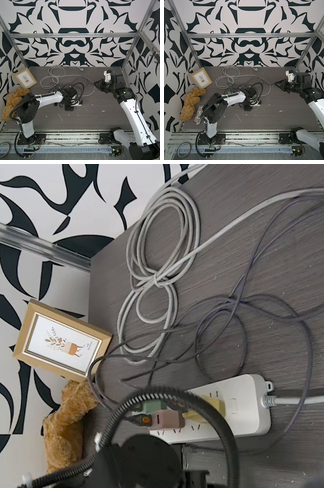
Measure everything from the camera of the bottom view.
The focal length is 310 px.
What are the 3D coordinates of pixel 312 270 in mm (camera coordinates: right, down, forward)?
(189, -63, 386)

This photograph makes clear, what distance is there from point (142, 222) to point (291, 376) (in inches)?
18.86

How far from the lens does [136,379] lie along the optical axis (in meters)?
0.66

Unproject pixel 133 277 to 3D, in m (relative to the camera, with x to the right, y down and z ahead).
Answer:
(-0.061, -0.097, 0.708)

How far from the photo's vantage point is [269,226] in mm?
434

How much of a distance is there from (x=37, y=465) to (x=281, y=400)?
25.96 inches

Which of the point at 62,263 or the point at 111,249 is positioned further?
the point at 62,263

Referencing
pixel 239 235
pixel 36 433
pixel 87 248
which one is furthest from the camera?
pixel 87 248

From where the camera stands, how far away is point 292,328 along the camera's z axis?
0.39 meters

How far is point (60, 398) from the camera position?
0.85 metres

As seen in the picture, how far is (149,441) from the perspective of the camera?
275 millimetres

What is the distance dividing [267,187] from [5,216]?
24.42 inches

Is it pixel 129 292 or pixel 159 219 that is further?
pixel 129 292

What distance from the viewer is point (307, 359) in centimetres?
36.9

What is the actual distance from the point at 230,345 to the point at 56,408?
56.2cm

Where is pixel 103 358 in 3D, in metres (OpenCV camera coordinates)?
(-0.142, 0.078, 0.761)

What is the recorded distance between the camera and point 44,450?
0.79m

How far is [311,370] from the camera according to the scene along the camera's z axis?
0.36m

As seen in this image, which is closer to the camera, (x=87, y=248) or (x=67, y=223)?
(x=67, y=223)

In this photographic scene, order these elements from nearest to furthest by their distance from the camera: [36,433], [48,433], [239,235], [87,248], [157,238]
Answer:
[239,235] → [157,238] → [48,433] → [36,433] → [87,248]

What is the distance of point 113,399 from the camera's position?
0.71 m

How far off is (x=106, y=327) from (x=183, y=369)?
1.027ft

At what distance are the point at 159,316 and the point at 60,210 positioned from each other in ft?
1.15
